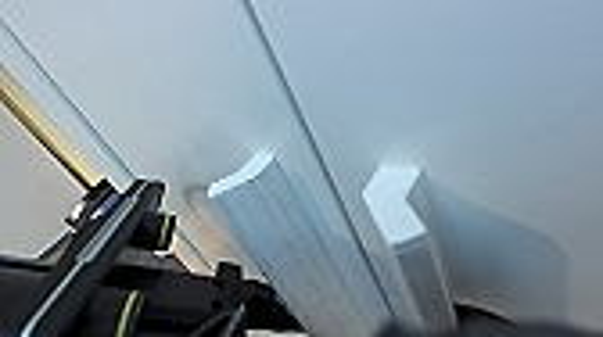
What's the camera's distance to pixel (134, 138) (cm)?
It's about 24.7 cm away.
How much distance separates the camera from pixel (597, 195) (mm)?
Maybe 71 mm.
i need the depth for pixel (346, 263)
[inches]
Its depth is about 6.3 in.
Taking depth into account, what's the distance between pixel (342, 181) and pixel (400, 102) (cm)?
About 4.4 cm, straight-line.
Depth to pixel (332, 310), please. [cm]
17.3 cm from the camera.
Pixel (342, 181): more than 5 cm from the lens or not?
Yes
